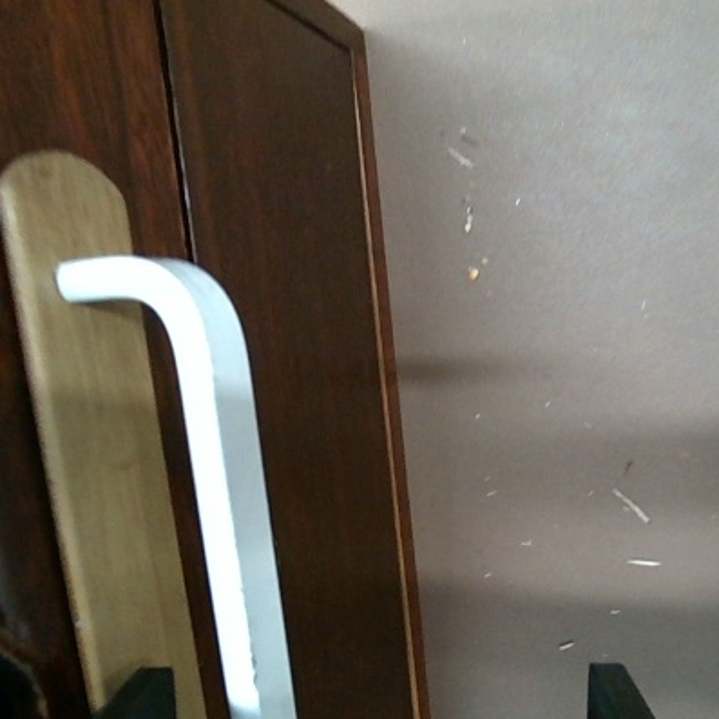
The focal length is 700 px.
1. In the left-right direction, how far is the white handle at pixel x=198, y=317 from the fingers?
1.2 in left.
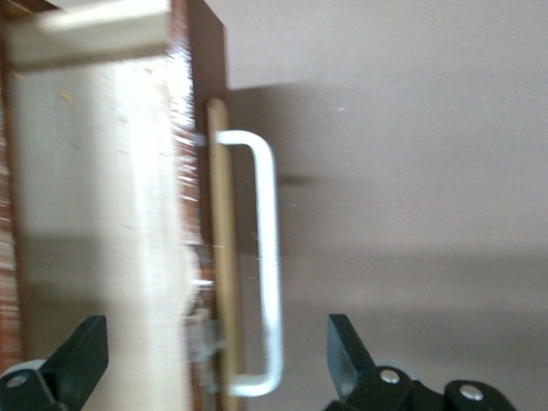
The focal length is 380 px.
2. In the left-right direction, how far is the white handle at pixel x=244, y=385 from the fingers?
0.5 in right.
